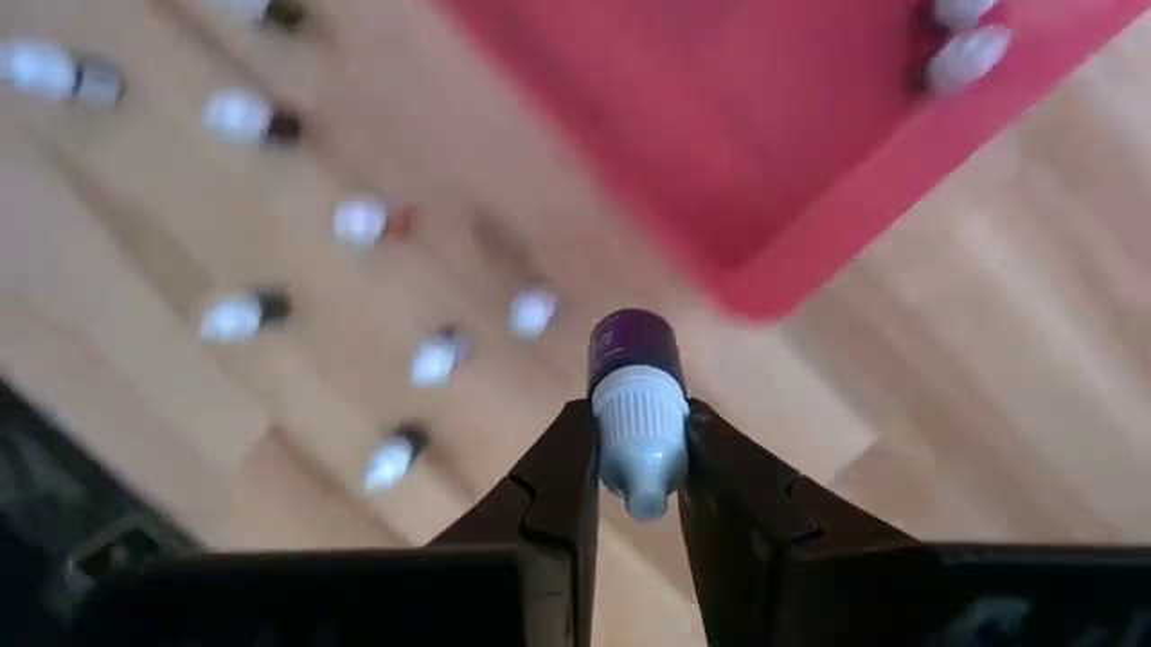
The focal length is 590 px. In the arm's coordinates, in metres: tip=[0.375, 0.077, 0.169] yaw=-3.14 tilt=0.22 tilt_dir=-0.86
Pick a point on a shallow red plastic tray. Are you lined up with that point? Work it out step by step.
Shallow red plastic tray: at (738, 106)
Where the gripper would land: (639, 425)
Error right in the picture ≈ 0.032 m
Error up in the picture ≈ 0.086 m
Picture right, in the arm's axes = (cos(yaw), sin(yaw)) = (cos(-3.14), sin(-3.14)) = (-1.000, -0.002)
Picture up, in the arm's axes = (-sin(yaw), cos(yaw)) = (0.002, -1.000)
Move = error right × picture right + error up × picture up = 0.032 × (-1.000, -0.002) + 0.086 × (0.002, -1.000) = (-0.032, -0.086) m
New position = tip + move = (0.375, 0.077) + (-0.032, -0.086) = (0.343, -0.009) m
Length of the move = √((-0.032)² + (-0.086)²) = 0.092 m
Lined up (within 0.02 m)? 0.092 ≥ 0.02, so no
